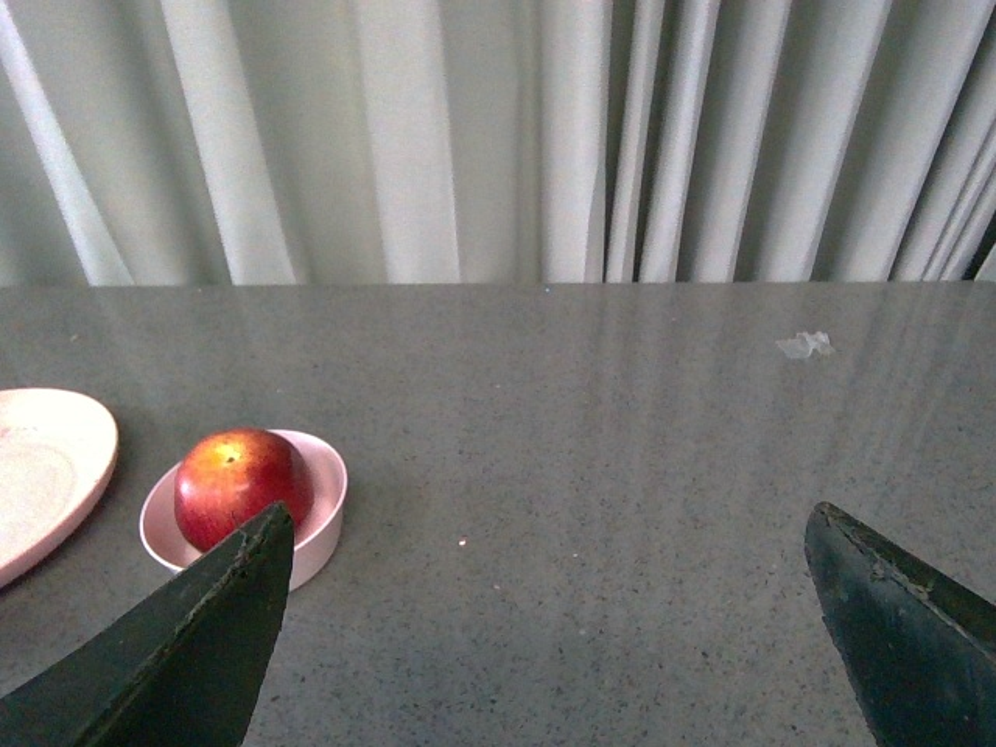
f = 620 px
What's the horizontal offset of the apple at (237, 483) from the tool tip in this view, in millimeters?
left 154 millimeters
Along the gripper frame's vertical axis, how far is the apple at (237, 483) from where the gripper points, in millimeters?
down 152 millimeters
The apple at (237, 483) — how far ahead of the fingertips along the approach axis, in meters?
0.193 meters
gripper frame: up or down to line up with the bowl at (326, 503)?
down
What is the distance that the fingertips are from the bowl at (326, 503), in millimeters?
326 millimeters
